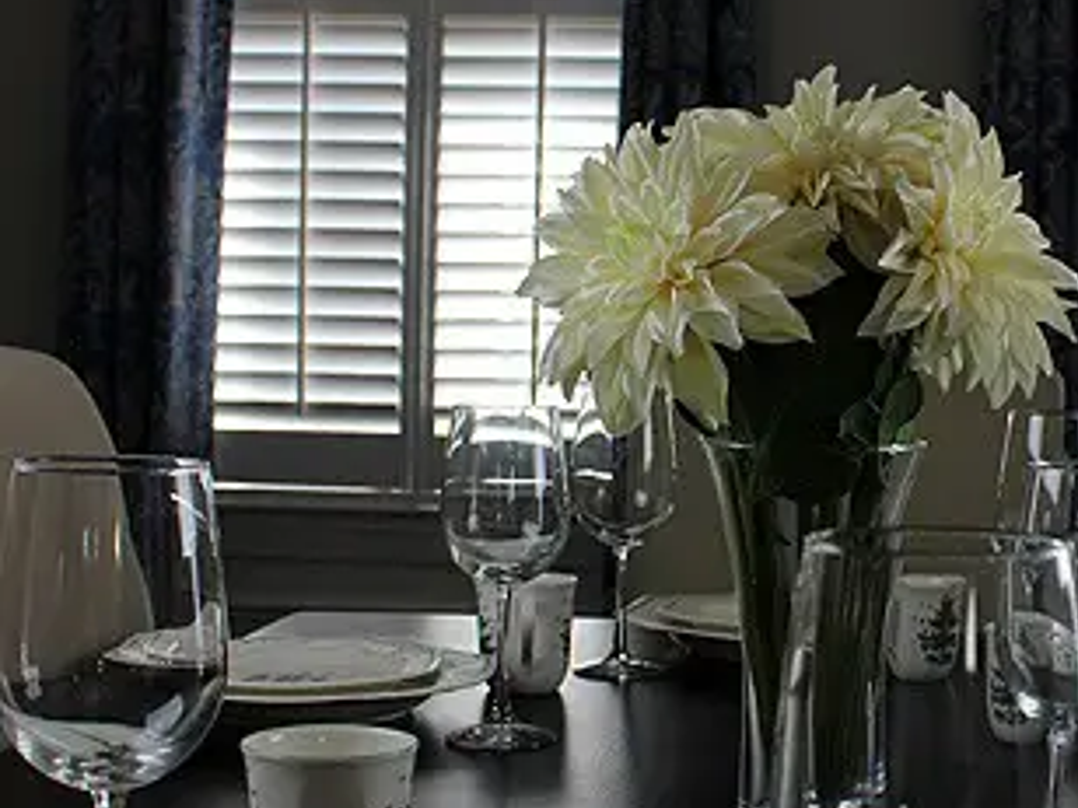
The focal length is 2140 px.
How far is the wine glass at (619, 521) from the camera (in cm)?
170.7
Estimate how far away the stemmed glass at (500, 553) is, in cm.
150.6
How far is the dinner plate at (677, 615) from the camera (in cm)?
195.2
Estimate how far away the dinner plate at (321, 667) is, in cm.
166.4
